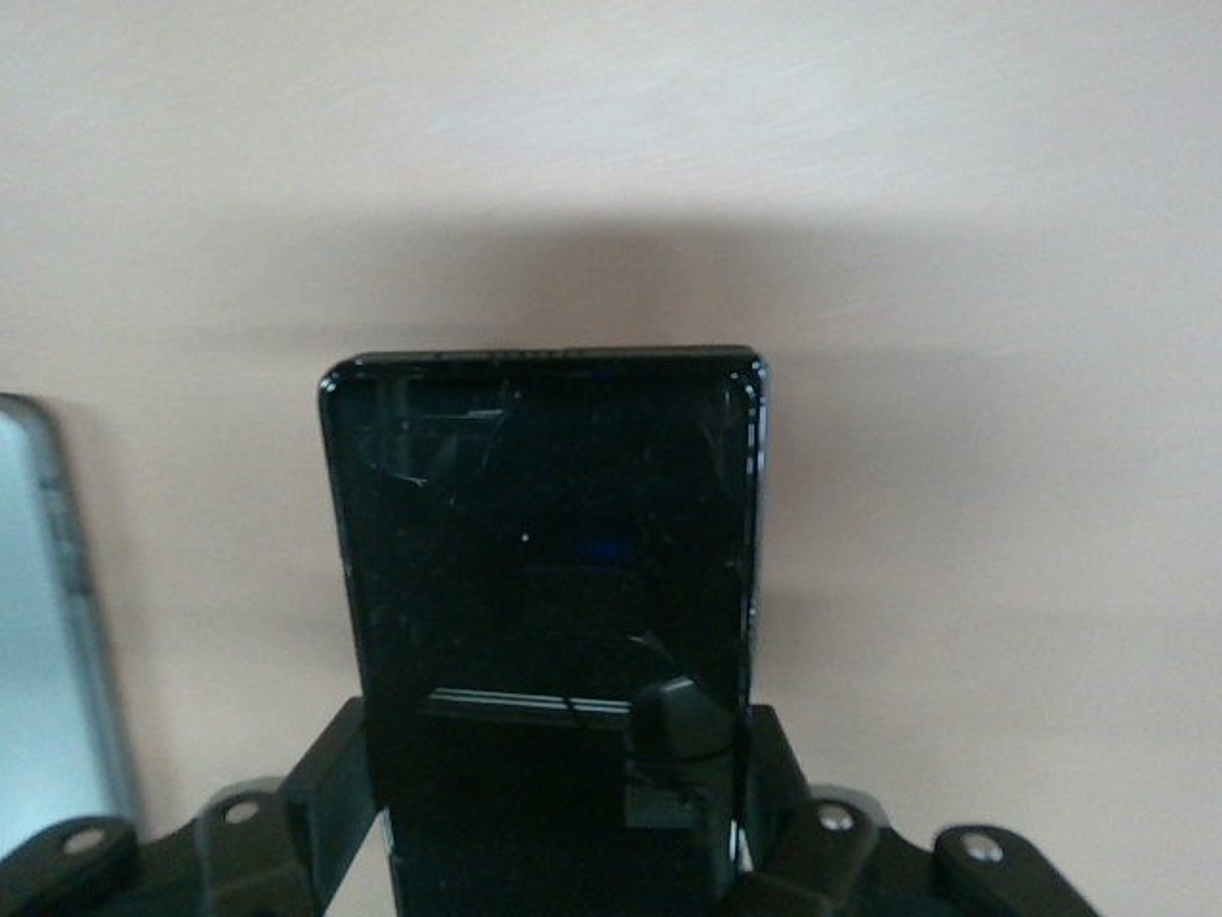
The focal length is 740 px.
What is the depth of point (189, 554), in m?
0.190
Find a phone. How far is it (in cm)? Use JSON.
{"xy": [545, 507], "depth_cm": 11.8}
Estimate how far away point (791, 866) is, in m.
0.096
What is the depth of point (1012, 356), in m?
0.159
